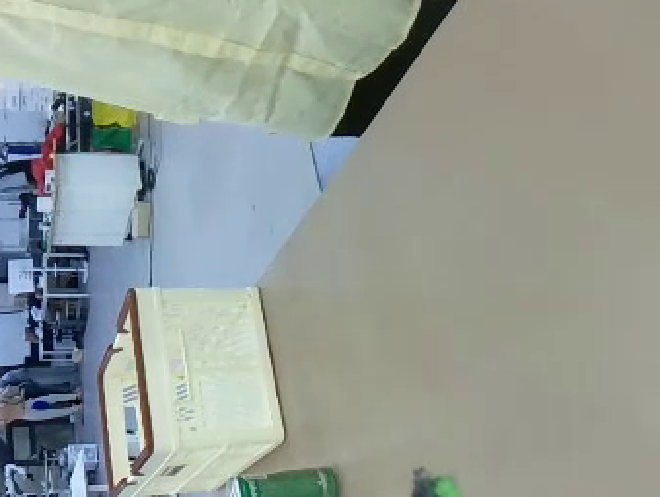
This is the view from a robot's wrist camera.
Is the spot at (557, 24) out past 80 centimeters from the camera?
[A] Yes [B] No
[B]
